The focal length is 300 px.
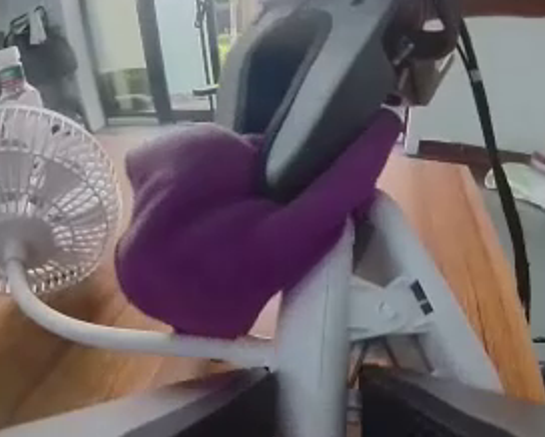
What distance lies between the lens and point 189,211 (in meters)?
0.100

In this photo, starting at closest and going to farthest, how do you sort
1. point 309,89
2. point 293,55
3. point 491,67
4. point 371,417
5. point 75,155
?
1. point 371,417
2. point 309,89
3. point 293,55
4. point 75,155
5. point 491,67

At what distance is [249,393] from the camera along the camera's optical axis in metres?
0.078

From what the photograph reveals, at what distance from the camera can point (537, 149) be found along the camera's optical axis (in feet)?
6.021

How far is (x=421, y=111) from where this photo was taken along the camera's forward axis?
2.115 meters

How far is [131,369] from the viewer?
0.172 meters

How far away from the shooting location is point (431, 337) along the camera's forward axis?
0.097 meters

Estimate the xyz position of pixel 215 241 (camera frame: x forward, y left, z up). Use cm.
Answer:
(9.9, 1.9, -0.8)

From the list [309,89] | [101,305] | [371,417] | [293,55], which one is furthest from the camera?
[101,305]

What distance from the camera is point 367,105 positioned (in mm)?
113

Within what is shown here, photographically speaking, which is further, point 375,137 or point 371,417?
point 375,137

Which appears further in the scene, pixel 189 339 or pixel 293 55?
pixel 293 55

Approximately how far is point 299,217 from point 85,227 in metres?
0.187

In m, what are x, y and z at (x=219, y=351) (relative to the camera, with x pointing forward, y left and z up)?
(0.108, 0.021, -0.050)

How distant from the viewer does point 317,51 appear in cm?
11.3

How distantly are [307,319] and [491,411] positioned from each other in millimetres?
58

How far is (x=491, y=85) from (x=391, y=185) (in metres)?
2.281

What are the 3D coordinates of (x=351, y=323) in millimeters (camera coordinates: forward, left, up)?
(103, -28, -38)

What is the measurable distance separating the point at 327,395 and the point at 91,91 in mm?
4079

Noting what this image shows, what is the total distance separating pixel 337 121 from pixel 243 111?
52 mm

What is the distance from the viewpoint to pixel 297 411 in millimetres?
92

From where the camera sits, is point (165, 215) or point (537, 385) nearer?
point (165, 215)
